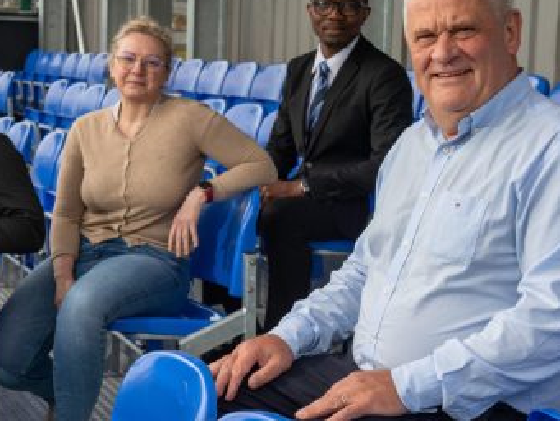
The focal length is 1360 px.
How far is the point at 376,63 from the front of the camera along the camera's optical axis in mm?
4352

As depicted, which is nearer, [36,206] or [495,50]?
[495,50]

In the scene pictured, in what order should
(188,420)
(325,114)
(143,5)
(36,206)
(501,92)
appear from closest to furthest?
1. (188,420)
2. (501,92)
3. (36,206)
4. (325,114)
5. (143,5)

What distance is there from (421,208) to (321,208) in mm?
1850

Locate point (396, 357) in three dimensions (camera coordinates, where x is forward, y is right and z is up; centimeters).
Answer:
(234, 20, -25)

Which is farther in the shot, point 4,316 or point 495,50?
point 4,316

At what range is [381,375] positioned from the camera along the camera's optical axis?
2.20 meters

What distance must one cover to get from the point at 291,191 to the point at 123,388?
2.22 metres

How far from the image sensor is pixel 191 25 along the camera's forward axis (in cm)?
1118

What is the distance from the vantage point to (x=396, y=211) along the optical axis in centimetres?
253

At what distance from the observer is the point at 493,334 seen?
2142 mm

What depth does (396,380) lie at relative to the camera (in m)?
2.18

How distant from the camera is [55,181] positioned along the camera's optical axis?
4.75 meters

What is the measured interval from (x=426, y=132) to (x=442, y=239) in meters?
0.32

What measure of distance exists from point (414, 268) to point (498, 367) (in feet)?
0.92

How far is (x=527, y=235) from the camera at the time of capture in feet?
7.18

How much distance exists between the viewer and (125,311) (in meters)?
3.53

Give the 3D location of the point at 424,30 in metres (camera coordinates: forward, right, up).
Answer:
(2.38, 0.25, 0.31)

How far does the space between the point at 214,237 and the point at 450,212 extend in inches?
66.7

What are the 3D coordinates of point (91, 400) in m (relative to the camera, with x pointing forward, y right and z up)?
(3.38, -0.47, -0.47)

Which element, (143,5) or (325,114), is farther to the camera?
(143,5)

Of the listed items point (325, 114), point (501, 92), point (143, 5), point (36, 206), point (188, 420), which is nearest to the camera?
point (188, 420)

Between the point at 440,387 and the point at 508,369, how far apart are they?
108 millimetres
